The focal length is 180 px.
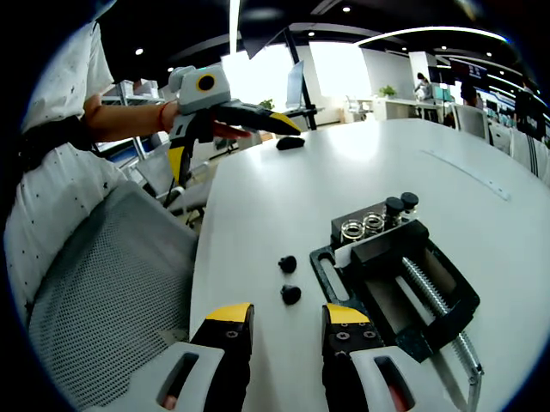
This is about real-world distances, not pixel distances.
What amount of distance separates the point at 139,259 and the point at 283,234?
0.657ft

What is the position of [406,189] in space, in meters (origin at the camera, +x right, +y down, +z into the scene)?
(0.210, -0.052, 0.257)

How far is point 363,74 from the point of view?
10.995 ft

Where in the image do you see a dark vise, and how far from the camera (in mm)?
(412, 275), 113 mm

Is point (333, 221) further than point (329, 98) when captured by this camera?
No

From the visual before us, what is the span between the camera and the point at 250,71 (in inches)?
119.62

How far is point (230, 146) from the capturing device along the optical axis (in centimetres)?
325.5

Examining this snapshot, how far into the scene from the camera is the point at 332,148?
19.00 inches

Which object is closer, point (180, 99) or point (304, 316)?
point (304, 316)

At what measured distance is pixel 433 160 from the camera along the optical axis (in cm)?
32.2

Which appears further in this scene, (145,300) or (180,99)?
(180,99)

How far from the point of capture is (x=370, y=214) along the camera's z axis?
0.530ft

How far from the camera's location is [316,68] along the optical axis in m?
3.260

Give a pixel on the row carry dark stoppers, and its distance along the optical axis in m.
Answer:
[402, 203], 0.139 m

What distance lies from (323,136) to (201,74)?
1.750ft

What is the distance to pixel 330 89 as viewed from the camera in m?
3.618

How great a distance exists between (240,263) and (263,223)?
0.252 feet

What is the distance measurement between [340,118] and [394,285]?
16.574 ft

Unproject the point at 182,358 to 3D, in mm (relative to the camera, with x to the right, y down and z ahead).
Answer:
(-40, 55, 48)
